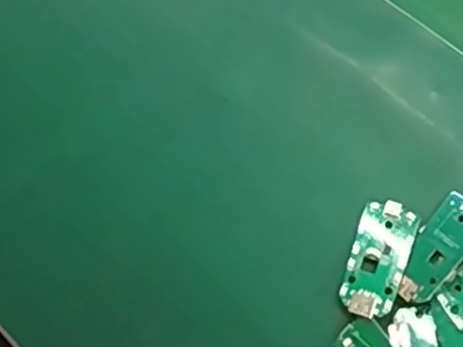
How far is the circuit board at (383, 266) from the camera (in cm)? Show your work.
Edge pixels: (395, 201), (360, 316)
Physical size ~ 6.6 cm
Apparent size = sqrt((395 - 360)**2 + (316 - 201)**2) = 120 px
Focal length ~ 660 px
Distance from the camera = focal length * physical size / apparent size = 660 * 6.6 / 120 = 36.3 cm
